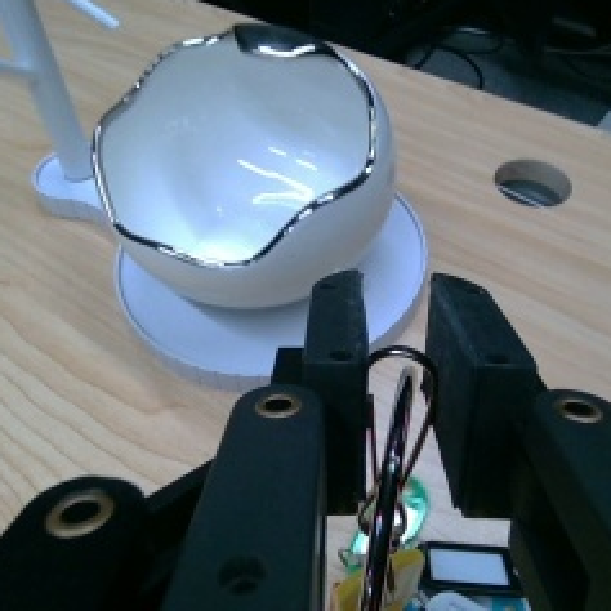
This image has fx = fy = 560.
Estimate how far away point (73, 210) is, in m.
0.339
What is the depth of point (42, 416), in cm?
25.7
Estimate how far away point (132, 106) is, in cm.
26.5
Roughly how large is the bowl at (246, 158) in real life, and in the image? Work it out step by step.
Physical span ≈ 12.4 cm
Opposite edges: (154, 274), (347, 60)
Span in the image = sqrt((347 - 154)^2 + (274 - 60)^2) = 288 px
